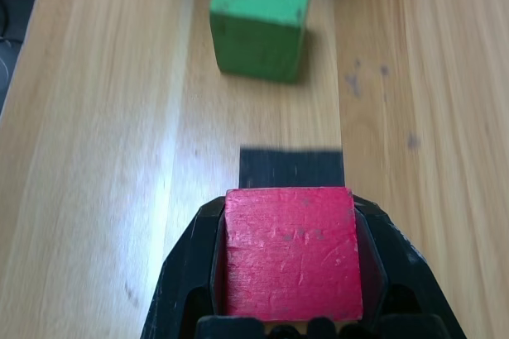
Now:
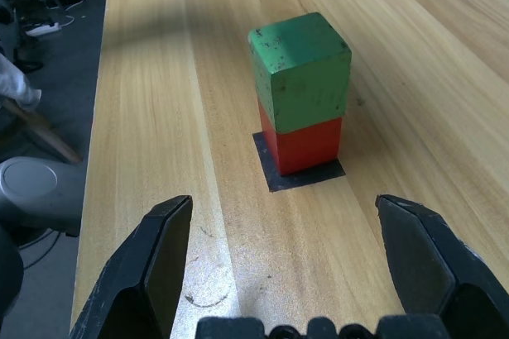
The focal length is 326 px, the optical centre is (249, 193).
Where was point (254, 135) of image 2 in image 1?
[242, 147]
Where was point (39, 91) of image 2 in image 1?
out of view
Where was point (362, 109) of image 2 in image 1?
[412, 152]
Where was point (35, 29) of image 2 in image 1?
out of view
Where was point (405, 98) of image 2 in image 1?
[480, 153]
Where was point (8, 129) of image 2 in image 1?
out of view
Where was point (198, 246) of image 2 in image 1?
[111, 317]
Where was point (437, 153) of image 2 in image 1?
[490, 268]
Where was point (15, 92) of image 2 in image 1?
out of view
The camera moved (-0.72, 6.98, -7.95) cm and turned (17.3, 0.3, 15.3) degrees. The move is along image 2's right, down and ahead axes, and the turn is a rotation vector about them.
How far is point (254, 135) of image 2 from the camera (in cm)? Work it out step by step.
Match in image 1: (242, 147)
Lens distortion: small
Corrected for the turn = (242, 147) rotated by (-17.3, -0.3, -15.3) degrees = (242, 249)
Disparity in y = 249 - 135 = 114 px
Pixels from centre = 249 - 193 = 56 px
Depth = (focal length × move down - pixels from centre × move ahead) / disparity = (326 × 6.98 - 56 × (-7.95)) / 114 = (2275.48 - (-445.2)) / 114 = 2720.68 / 114 = 23.9 cm
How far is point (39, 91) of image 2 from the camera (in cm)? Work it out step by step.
Match in image 1: out of view, so can't triangulate
Depth by eye ≈ 110.9 cm
